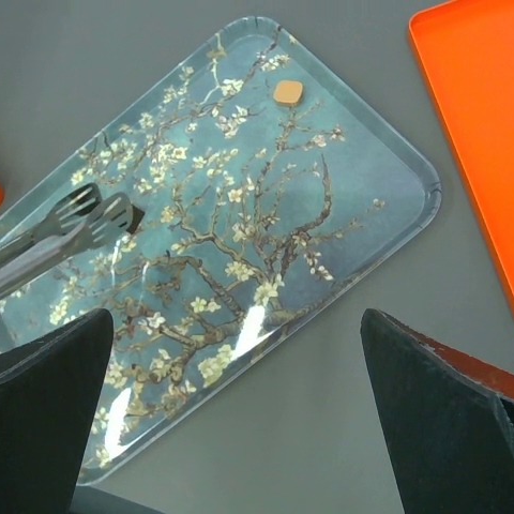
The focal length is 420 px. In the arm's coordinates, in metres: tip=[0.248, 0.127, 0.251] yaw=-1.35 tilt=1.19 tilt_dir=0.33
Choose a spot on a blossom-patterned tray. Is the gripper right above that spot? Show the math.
Blossom-patterned tray: at (273, 202)
Spot straight below the gripper: (309, 361)
Gap right in the picture ≈ -0.028 m
Gap up in the picture ≈ 0.150 m
Picture right, in the arm's axes = (cos(yaw), sin(yaw)) = (cos(-1.35), sin(-1.35)) = (0.219, -0.976)
Picture up, in the arm's axes = (-sin(yaw), cos(yaw)) = (0.976, 0.219)
Move = gap right · picture right + gap up · picture up = -0.028 · (0.219, -0.976) + 0.150 · (0.976, 0.219) = (0.140, 0.060) m
New position = tip + move = (0.248, 0.127) + (0.140, 0.060) = (0.388, 0.187) m
Distance to move = √(0.140² + 0.060²) = 0.152 m
Lined up (within 0.02 m)? 0.152 ≥ 0.02, so no
